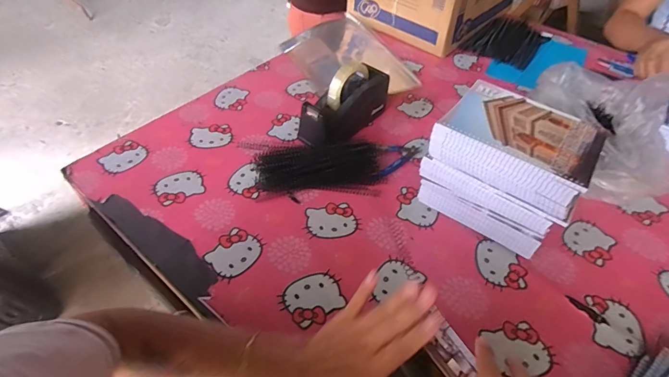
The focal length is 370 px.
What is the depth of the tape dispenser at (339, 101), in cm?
72.1
